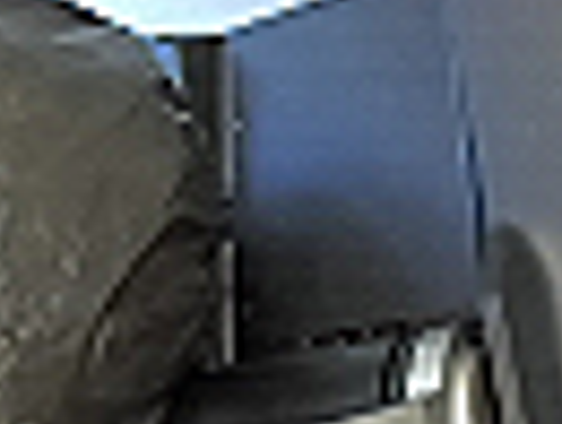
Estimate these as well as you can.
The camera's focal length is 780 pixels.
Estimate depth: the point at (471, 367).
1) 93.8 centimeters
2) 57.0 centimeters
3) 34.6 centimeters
3
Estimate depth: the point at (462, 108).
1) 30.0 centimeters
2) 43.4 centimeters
2
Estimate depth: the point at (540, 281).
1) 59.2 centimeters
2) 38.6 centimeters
2
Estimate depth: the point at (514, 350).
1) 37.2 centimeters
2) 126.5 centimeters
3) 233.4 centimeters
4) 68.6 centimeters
1
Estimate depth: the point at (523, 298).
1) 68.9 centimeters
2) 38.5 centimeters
2
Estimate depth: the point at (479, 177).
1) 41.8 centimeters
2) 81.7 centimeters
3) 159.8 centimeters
1
